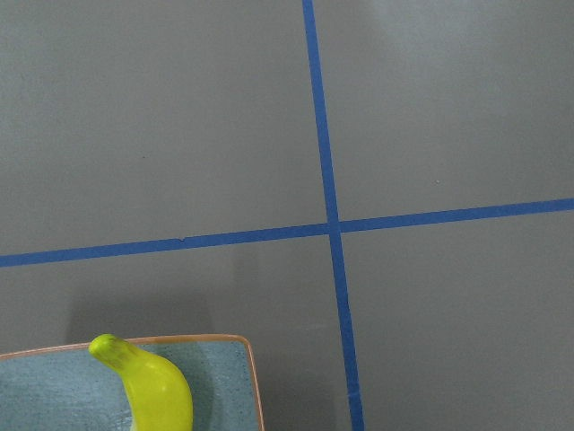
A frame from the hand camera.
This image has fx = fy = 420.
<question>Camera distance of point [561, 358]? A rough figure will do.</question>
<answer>0.34 m</answer>
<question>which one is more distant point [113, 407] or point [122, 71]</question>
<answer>point [122, 71]</answer>
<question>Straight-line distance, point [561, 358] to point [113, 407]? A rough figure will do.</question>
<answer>0.36 m</answer>
